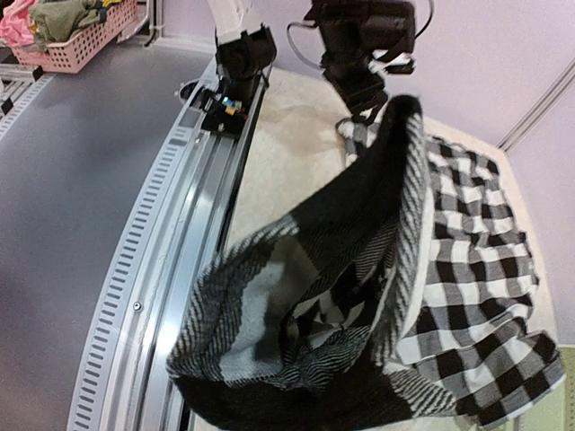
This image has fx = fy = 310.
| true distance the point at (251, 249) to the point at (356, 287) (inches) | 1.4 |
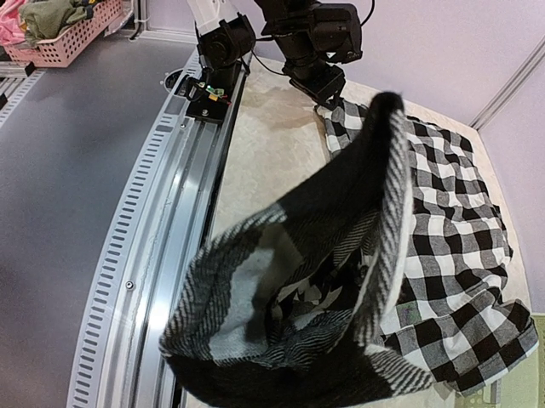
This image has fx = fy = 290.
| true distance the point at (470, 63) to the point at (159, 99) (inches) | 30.3 |
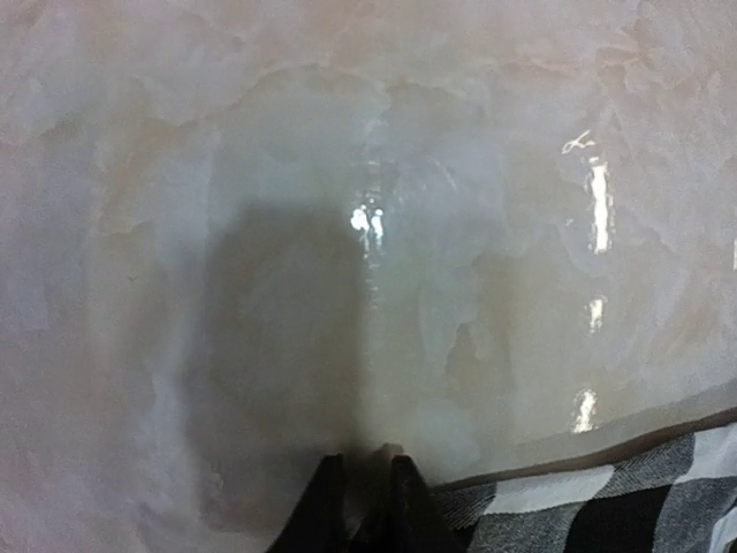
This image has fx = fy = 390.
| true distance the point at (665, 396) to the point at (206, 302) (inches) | 5.9 |
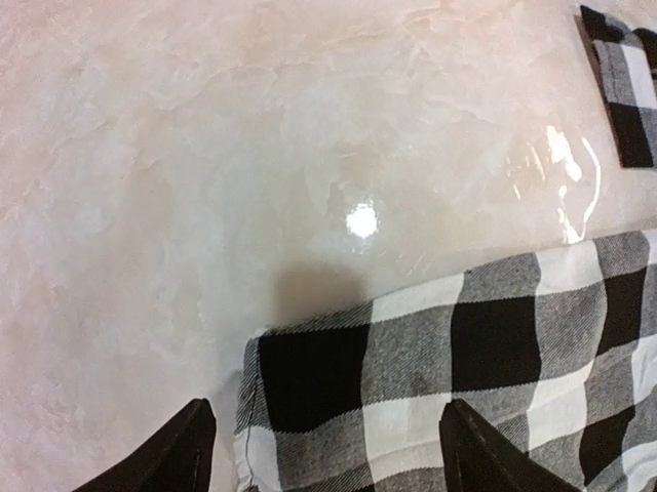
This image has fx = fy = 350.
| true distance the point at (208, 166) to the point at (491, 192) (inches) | 5.1 |
